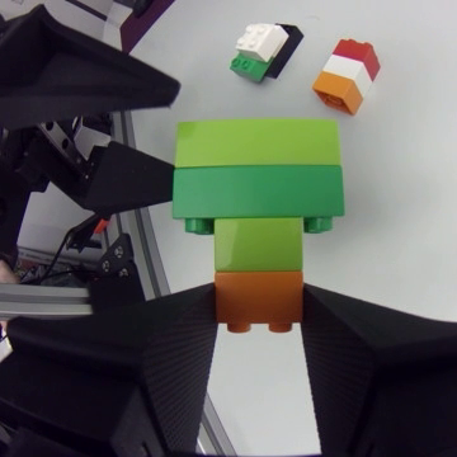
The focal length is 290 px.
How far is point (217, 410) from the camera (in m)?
0.26
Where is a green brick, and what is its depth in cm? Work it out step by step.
Position in the image: (236, 141)
Opposite edges: (176, 144), (337, 141)
Size in pixels = √((337 − 176)² + (144 − 141)²) = 161 px
Actual size ≈ 6.1 cm
Distance = focal length × actual size ÷ size in pixels = 290 × 6.1 ÷ 161 = 11.0 cm
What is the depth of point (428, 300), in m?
0.18
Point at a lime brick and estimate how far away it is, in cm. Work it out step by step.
Position in the image: (258, 243)
Opposite edges: (215, 245), (301, 245)
Size in pixels = 301 − 215 = 86 px
Actual size ≈ 3.0 cm
Distance = focal length × actual size ÷ size in pixels = 290 × 3.0 ÷ 86 = 10.1 cm
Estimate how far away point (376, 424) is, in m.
0.04
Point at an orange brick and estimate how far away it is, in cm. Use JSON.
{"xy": [258, 296], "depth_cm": 9.9}
